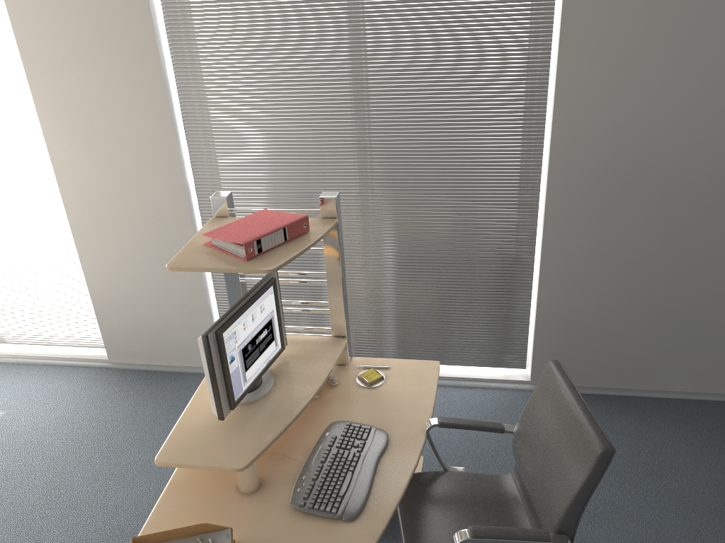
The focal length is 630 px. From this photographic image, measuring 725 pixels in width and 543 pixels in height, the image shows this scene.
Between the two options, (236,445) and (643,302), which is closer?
(236,445)

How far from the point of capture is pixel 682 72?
2916 mm

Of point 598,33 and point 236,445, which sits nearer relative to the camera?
point 236,445

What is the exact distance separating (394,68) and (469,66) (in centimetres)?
38

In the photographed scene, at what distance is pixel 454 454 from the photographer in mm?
3387

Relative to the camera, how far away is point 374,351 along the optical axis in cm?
400

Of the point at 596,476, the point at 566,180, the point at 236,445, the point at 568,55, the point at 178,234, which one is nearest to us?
the point at 596,476

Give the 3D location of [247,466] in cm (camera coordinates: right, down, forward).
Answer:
(-40, 68, 217)

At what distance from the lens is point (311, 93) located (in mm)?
3298

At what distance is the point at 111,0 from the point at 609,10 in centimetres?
241

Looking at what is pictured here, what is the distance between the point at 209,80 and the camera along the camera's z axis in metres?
3.35

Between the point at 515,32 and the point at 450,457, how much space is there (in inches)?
86.3

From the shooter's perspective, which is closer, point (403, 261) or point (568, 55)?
point (568, 55)

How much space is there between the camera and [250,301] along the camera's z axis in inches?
93.3

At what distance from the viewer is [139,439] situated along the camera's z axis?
363cm

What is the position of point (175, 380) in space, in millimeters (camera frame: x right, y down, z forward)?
(-1226, 714, 4126)

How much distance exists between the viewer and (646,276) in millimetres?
3407

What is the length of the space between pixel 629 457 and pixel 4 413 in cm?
369

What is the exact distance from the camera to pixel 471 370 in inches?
156

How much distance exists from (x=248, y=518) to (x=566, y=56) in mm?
2439

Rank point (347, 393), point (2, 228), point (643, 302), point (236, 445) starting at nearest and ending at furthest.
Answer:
point (236, 445)
point (347, 393)
point (643, 302)
point (2, 228)

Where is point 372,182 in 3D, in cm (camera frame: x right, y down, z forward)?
(6, -50, 348)

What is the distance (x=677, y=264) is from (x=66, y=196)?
3495 millimetres
